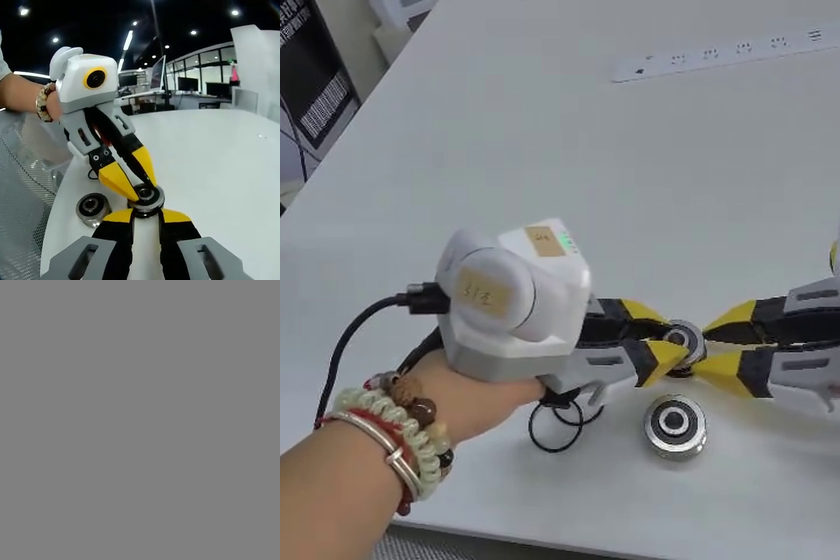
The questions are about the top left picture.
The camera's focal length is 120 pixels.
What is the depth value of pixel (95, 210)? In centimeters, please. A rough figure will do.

11 centimeters

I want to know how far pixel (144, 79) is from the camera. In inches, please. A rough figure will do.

188 inches

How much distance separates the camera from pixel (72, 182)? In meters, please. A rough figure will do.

0.18 meters

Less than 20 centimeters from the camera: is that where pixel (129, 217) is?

Yes

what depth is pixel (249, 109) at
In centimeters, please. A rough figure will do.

114 centimeters

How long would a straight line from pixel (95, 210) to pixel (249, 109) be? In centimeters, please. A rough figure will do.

191 centimeters

